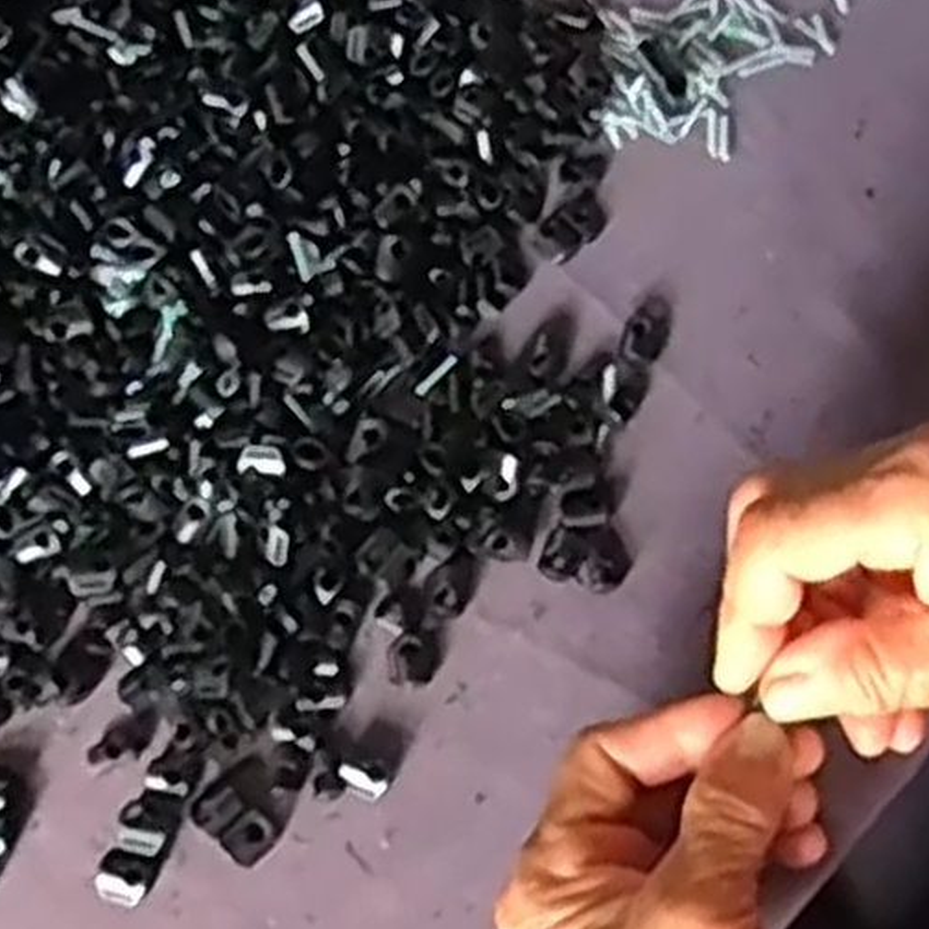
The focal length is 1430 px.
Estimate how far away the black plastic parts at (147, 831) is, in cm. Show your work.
Edges: (174, 770), (114, 905)
Physical size ≈ 4.1 cm
Size in pixels = √((174 − 114)² + (905 − 770)²) = 148 px
Depth = focal length × physical size ÷ size in pixels = 1430 × 4.1 ÷ 148 = 39.6 cm
